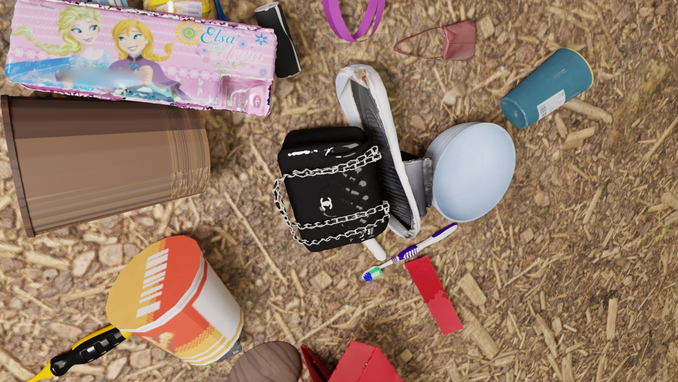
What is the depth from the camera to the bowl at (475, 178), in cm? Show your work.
Edges: (469, 122), (469, 221)
Real size across the line of sight ≈ 14.8 cm
Size in the image = 221 - 122 = 99 px
Focal length ≈ 490 px
Depth = focal length * real size / size in the image = 490 * 14.8 / 99 = 73.3 cm
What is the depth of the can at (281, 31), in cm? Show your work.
Edges: (265, 4), (290, 77)
Real size across the line of sight ≈ 9.0 cm
Size in the image = sqrt((290 - 265)^2 + (77 - 4)^2) = 77 px
Depth = focal length * real size / size in the image = 490 * 9.0 / 77 = 57.3 cm
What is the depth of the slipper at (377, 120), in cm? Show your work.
Edges: (349, 65), (416, 235)
Real size across the line of sight ≈ 24.4 cm
Size in the image = sqrt((416 - 349)^2 + (235 - 65)^2) = 183 px
Depth = focal length * real size / size in the image = 490 * 24.4 / 183 = 65.3 cm
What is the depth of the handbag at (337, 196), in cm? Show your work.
Edges: (330, 127), (330, 249)
Real size across the line of sight ≈ 15.3 cm
Size in the image = 249 - 127 = 122 px
Depth = focal length * real size / size in the image = 490 * 15.3 / 122 = 61.5 cm
